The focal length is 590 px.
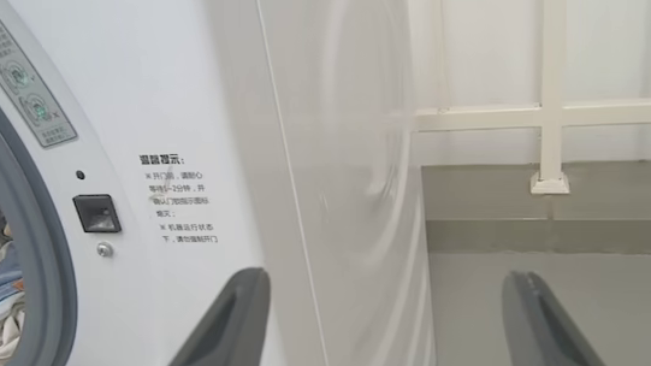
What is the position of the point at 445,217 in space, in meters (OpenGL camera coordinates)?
(0.238, -0.068, -1.146)

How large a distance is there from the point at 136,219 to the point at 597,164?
45.94 inches

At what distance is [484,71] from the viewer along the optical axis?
3.807 ft

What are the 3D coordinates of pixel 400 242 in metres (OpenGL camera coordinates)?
(0.077, -0.062, -0.601)

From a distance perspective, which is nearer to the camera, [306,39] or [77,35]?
[77,35]

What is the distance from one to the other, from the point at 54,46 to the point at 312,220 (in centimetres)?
15.6

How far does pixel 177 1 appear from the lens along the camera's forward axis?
247 millimetres

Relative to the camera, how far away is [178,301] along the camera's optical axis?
0.311 metres

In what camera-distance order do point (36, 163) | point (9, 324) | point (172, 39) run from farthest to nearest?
point (9, 324) > point (36, 163) > point (172, 39)

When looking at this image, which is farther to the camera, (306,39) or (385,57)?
(385,57)

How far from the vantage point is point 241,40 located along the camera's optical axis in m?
0.273

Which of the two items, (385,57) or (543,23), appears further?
(543,23)

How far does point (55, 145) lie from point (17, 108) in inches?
0.99

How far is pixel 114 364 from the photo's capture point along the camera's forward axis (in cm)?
37.3

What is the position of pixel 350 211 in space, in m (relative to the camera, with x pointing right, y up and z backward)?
(0.019, -0.021, -0.425)

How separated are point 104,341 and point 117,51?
19.2 centimetres

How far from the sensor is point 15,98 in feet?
1.025

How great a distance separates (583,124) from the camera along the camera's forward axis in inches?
43.99

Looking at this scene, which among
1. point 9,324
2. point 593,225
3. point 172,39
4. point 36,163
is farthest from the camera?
point 593,225

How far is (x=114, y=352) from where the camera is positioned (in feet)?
1.209

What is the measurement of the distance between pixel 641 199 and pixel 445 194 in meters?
0.380

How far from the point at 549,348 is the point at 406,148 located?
547 mm

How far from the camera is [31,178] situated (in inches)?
13.15
